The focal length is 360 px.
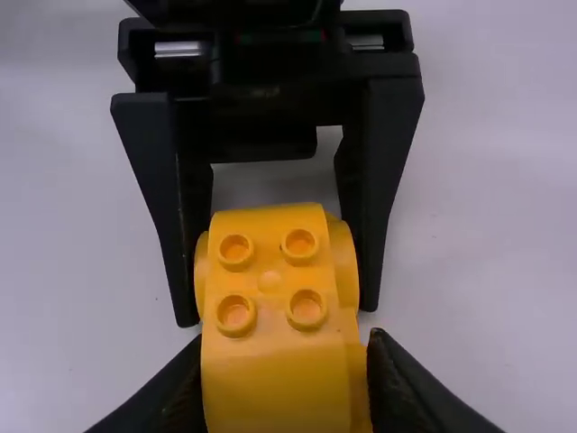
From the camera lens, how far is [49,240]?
0.557 feet

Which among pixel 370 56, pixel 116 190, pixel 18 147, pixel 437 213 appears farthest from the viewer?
pixel 18 147

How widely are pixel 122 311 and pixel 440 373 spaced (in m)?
0.126

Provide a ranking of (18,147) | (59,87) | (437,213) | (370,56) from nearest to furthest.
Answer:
(370,56)
(437,213)
(18,147)
(59,87)

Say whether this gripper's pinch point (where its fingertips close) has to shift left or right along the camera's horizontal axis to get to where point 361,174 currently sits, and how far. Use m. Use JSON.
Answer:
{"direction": "right", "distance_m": 0.024}

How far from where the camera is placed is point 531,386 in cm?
12.0

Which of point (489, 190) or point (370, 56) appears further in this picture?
point (489, 190)

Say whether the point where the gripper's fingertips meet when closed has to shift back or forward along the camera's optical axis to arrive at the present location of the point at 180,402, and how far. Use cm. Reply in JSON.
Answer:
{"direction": "back", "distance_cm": 2.9}

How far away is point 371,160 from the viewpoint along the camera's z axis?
11.6cm

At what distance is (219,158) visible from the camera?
15.7 cm

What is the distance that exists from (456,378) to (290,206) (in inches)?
3.31

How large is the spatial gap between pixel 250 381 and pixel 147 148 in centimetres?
7.6

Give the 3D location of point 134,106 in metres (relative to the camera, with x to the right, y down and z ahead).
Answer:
(-0.048, -0.035, 0.109)

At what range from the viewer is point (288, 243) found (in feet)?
0.346

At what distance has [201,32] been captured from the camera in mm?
102

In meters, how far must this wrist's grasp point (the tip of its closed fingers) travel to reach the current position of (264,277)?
0.021

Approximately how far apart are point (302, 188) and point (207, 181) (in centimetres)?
4.7

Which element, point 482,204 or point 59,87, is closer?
point 482,204

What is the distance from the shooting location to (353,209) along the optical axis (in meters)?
0.130

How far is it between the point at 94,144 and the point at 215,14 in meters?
0.153

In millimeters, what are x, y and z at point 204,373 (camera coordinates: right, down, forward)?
(-20, 35, 82)

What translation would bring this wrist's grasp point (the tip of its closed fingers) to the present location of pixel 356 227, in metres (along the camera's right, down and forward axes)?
(0.023, -0.032, 0.033)

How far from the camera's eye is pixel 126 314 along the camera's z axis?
145 millimetres

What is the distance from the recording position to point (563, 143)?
0.602 feet

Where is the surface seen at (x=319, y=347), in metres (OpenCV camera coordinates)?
(0.008, 0.032, 0.089)
